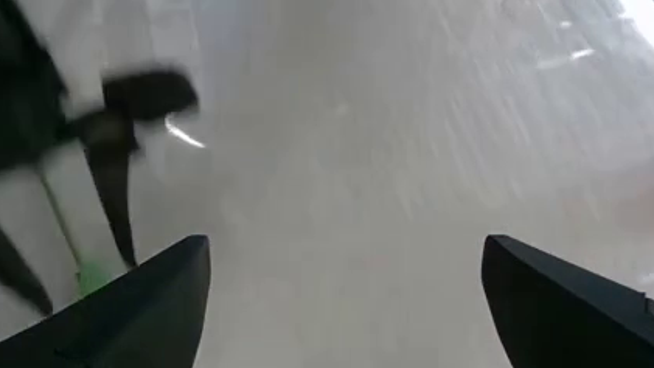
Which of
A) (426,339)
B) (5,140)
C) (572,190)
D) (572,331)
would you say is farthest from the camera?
(572,190)

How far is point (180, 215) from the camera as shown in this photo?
0.357m

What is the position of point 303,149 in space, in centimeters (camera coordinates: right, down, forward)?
(-1.8, -2.6, 38.7)

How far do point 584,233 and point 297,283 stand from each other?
20.8 cm

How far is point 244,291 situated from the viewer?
333mm

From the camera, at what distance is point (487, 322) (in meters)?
0.331

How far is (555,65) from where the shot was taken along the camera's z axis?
440 mm

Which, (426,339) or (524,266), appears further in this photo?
(426,339)

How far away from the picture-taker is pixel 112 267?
0.336m

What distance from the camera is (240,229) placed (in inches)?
13.93

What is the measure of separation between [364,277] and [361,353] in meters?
0.049

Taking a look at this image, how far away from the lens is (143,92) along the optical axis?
24.3 centimetres

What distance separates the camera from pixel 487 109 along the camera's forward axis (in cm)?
41.4

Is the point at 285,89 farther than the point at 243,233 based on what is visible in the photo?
Yes

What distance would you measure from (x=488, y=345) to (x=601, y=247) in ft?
0.373

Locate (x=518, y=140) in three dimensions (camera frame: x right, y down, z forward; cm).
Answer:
(15.1, -3.5, 40.1)

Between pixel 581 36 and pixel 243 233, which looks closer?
pixel 243 233

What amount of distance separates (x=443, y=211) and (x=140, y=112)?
0.731ft

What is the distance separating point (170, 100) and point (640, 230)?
1.101ft

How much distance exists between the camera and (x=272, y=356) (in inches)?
12.38

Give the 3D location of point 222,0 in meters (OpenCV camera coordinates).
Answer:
(-0.098, -0.172, 0.465)

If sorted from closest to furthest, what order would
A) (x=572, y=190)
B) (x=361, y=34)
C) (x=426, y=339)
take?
(x=426, y=339) < (x=572, y=190) < (x=361, y=34)

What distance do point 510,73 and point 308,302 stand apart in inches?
10.33
